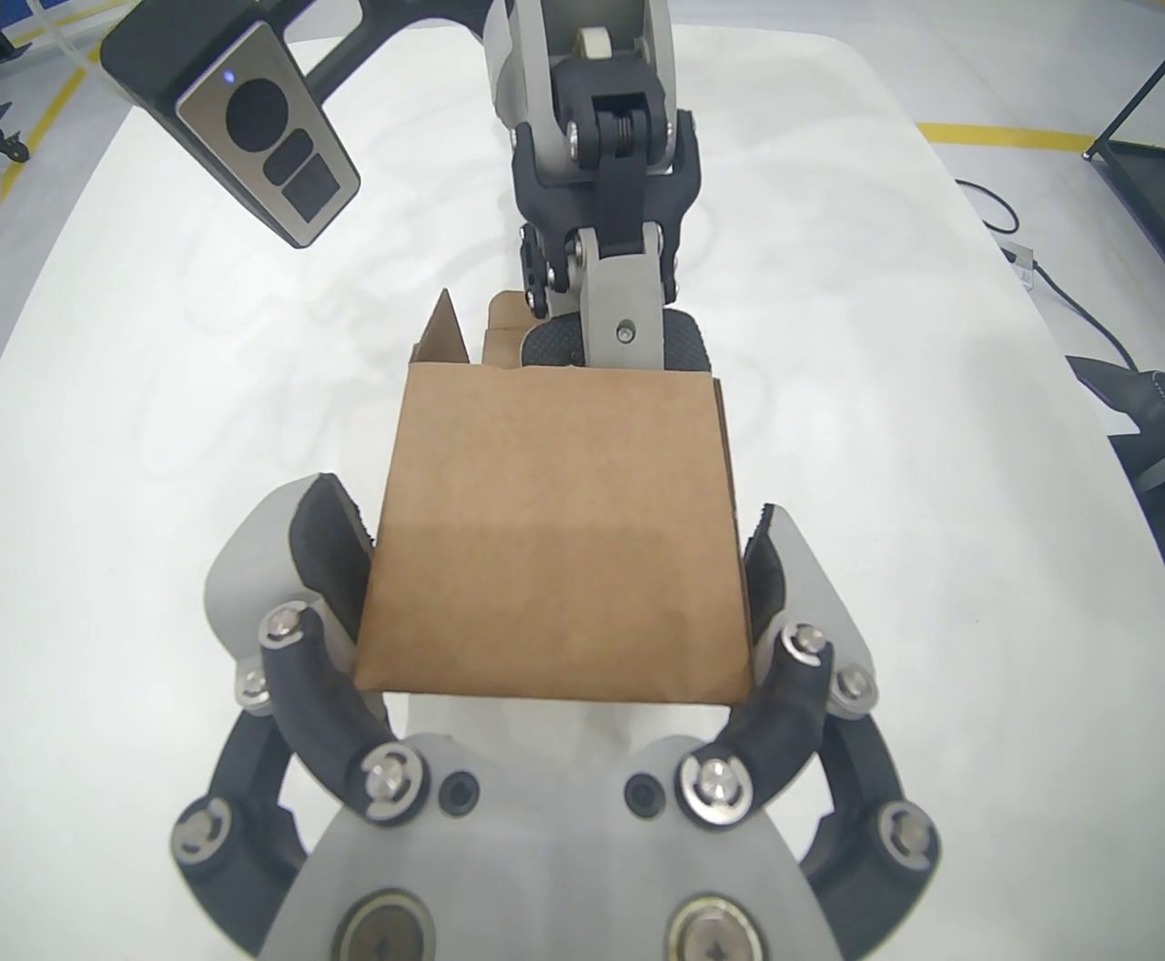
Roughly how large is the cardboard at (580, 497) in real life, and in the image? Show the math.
Physical size ≈ 8.1 cm
Opposite edges: (386, 489), (734, 504)
Size in the image = √((734 - 386)² + (504 - 489)²) = 348 px
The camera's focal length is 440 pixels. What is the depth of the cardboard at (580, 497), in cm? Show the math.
Distance from the camera = focal length · physical size / size in the image = 440 · 8.1 / 348 = 10.2 cm
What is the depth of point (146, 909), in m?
0.130
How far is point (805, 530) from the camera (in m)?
0.183
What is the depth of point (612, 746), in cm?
15.4
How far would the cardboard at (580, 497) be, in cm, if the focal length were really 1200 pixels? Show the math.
Distance from the camera = focal length · physical size / size in the image = 1200 · 8.1 / 348 = 27.9 cm
